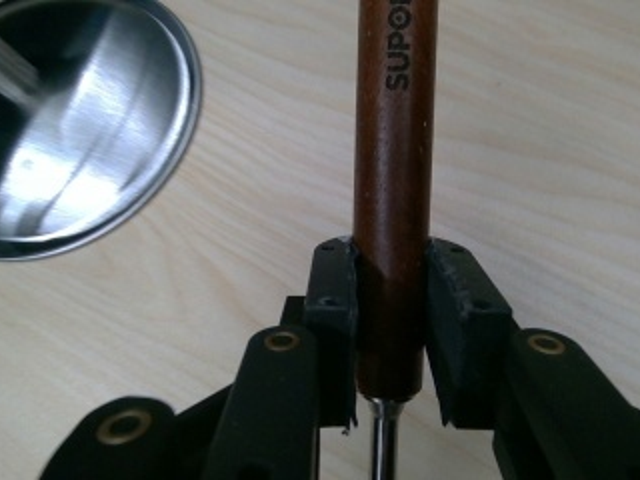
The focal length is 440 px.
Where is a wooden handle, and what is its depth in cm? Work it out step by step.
Position in the image: (397, 27)
Endpoints: (354, 197), (428, 200)
Apparent span = √((428 − 354)² + (200 − 197)²) = 74 px
True span ≈ 1.5 cm
Depth = focal length × true span / apparent span = 440 × 1.5 / 74 = 8.9 cm
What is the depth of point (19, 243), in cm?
18.8
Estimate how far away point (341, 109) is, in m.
0.194
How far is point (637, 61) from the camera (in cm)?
18.8
